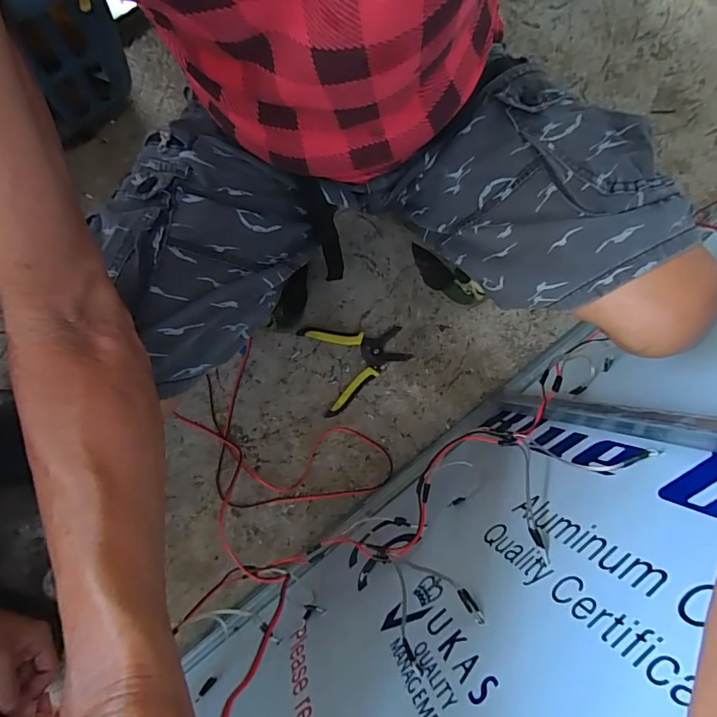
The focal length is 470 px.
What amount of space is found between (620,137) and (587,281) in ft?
0.446

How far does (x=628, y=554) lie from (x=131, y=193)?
19.77 inches

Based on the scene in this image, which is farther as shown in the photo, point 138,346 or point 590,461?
point 590,461

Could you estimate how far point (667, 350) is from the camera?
0.405m

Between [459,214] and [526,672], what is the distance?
1.352ft

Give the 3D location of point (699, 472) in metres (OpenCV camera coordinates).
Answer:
(0.254, 0.085, 0.348)

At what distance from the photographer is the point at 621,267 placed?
403 millimetres

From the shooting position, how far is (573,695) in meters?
0.273

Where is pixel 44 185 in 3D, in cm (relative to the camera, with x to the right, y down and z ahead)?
(-17.3, -9.5, 25.8)

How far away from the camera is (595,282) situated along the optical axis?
1.366 ft

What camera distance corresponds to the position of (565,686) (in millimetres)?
280

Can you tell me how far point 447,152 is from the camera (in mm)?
478

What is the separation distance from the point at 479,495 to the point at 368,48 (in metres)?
0.428

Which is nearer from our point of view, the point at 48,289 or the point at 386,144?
the point at 48,289

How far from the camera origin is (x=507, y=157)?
1.483 ft

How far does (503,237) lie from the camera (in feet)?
1.539

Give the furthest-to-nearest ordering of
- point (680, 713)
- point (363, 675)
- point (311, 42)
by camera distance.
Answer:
point (363, 675), point (311, 42), point (680, 713)

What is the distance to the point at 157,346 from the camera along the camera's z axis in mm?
392

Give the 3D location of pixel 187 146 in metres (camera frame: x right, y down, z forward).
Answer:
(-0.158, -0.195, 0.432)

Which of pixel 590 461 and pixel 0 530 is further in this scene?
pixel 0 530

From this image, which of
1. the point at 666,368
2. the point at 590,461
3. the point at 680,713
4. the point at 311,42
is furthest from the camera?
the point at 666,368

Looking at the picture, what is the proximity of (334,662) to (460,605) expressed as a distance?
140mm

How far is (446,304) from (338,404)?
22.9 centimetres
